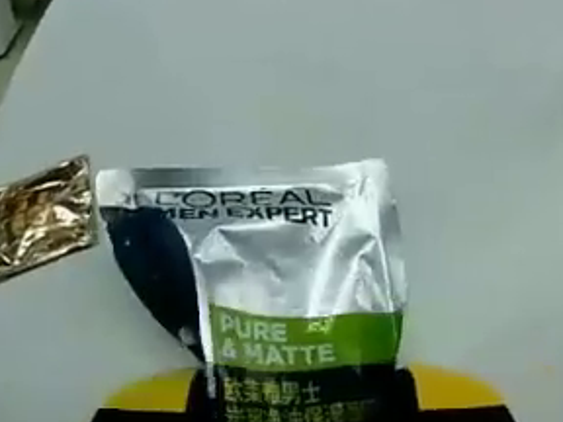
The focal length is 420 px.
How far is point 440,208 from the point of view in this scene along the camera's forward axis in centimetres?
17.1

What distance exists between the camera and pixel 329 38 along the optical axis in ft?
0.91

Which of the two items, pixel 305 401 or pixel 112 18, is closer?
pixel 305 401

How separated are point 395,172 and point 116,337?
0.454 feet

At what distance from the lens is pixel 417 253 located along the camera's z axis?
0.16 metres

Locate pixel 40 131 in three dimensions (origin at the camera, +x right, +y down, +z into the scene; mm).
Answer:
(-148, -46, 219)

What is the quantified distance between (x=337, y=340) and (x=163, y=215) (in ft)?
0.21

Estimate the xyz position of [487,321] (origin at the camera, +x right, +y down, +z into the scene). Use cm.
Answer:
(7.6, 4.2, 13.6)

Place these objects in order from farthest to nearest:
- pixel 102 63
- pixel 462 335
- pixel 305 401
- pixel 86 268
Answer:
pixel 102 63
pixel 86 268
pixel 462 335
pixel 305 401

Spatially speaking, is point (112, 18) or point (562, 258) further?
point (112, 18)

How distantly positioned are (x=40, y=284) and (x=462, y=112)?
23.2 centimetres

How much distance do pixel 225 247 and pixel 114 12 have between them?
0.32 meters

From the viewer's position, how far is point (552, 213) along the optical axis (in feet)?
0.54

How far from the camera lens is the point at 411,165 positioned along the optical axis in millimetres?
189

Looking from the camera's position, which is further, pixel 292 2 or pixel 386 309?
pixel 292 2

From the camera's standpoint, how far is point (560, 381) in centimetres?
11.6

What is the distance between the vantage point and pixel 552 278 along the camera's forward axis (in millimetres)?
144

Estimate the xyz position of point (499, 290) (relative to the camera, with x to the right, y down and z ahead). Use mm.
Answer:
(84, 32, 143)

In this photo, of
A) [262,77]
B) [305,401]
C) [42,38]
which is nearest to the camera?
[305,401]

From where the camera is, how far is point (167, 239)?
12.5 centimetres

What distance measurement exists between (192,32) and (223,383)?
265 millimetres

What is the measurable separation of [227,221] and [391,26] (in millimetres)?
240

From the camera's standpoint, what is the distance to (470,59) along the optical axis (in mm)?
257
